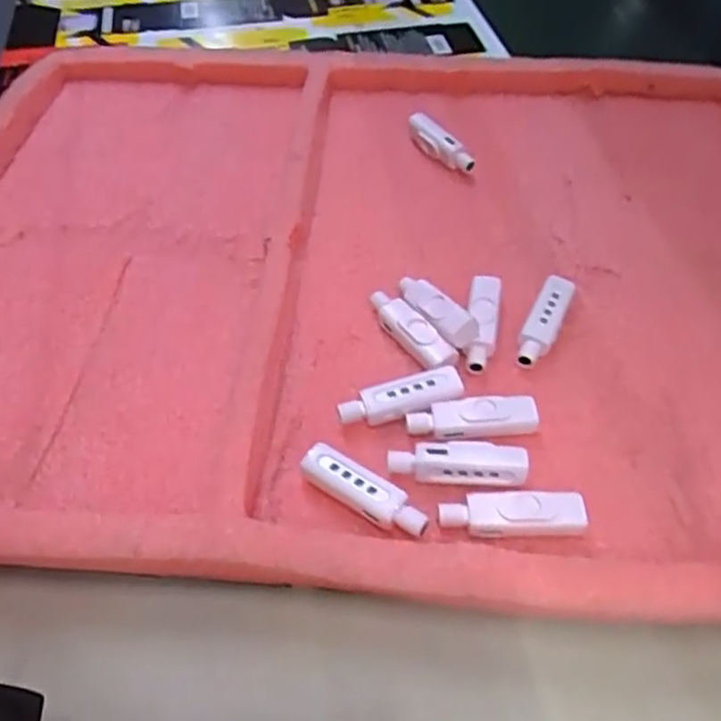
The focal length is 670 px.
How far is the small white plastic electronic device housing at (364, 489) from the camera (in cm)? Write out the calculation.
Edges: (304, 454), (425, 530)
Actual size ≈ 5.8 cm
Size in pixels = sqrt((425 - 304)^2 + (530 - 454)^2) = 143 px
Distance = focal length * actual size / size in pixels = 670 * 5.8 / 143 = 27.2 cm
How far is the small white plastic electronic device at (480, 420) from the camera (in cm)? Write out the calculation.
Edges: (405, 421), (538, 413)
Actual size ≈ 5.9 cm
Size in pixels = sqrt((538 - 405)^2 + (421 - 413)^2) = 133 px
Distance = focal length * actual size / size in pixels = 670 * 5.9 / 133 = 29.7 cm
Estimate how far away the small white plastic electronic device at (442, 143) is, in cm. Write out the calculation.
Edges: (408, 118), (473, 169)
Actual size ≈ 5.2 cm
Size in pixels = sqrt((473 - 408)^2 + (169 - 118)^2) = 83 px
Distance = focal length * actual size / size in pixels = 670 * 5.2 / 83 = 42.0 cm
